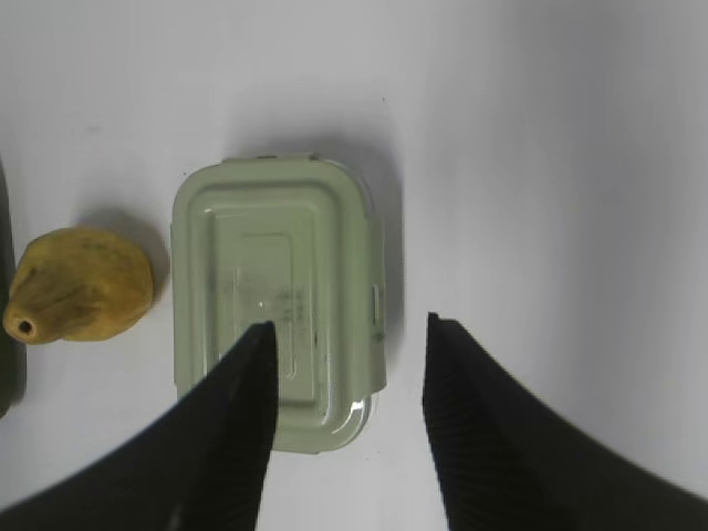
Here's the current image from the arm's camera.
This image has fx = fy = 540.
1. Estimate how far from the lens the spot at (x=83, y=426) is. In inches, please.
The camera is 14.1 inches from the spot at (x=83, y=426).
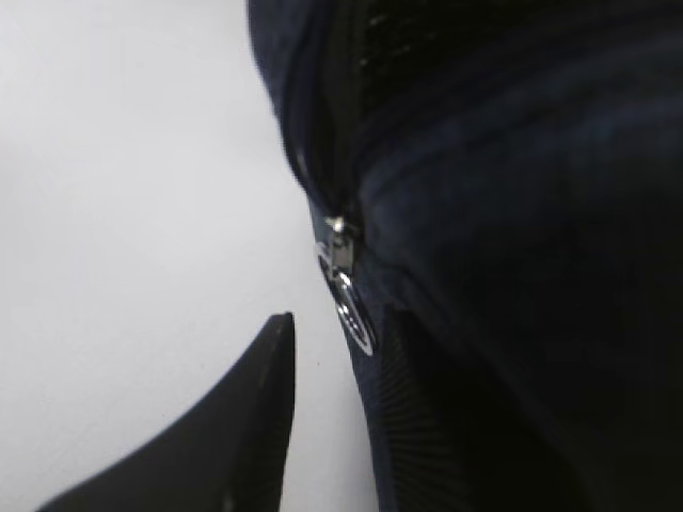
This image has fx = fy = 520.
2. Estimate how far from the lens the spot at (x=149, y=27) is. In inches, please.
The camera is 10.9 inches from the spot at (x=149, y=27).
